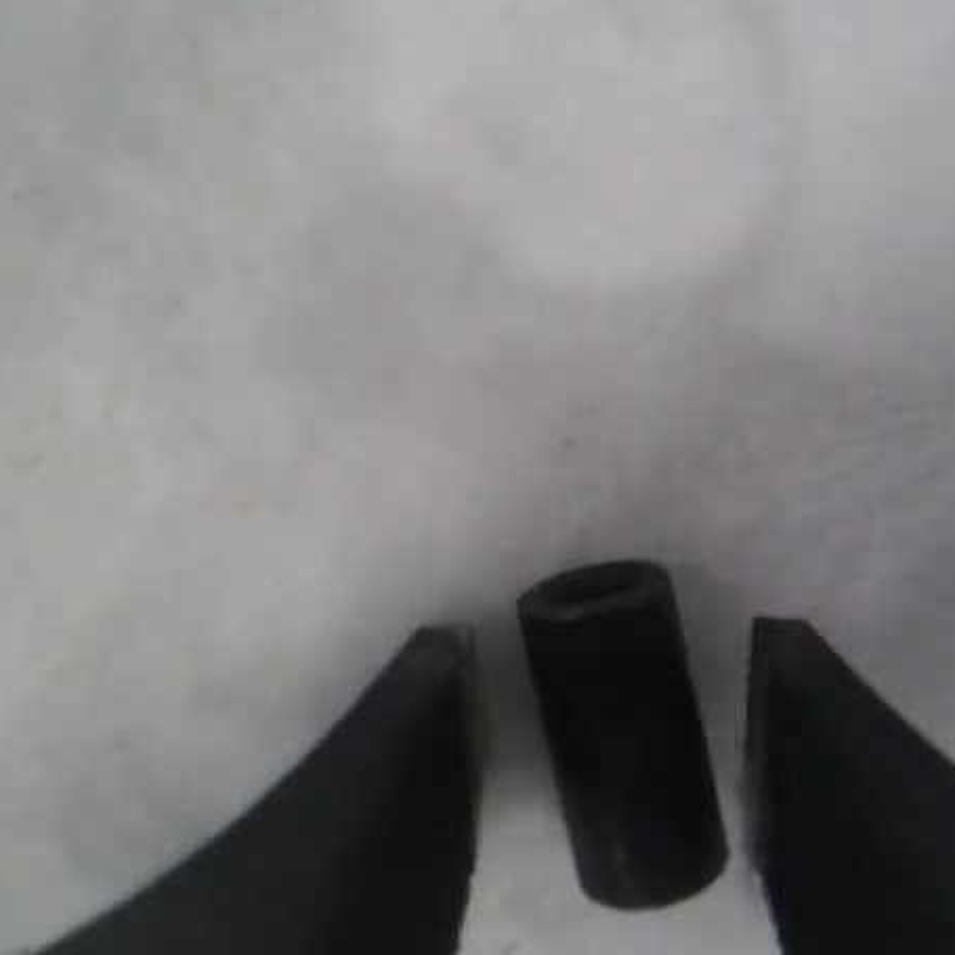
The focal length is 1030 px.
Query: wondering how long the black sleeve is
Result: Approximately 39 mm.
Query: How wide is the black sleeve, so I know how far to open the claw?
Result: Approximately 18 mm.
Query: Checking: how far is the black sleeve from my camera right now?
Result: Approximately 115 mm.
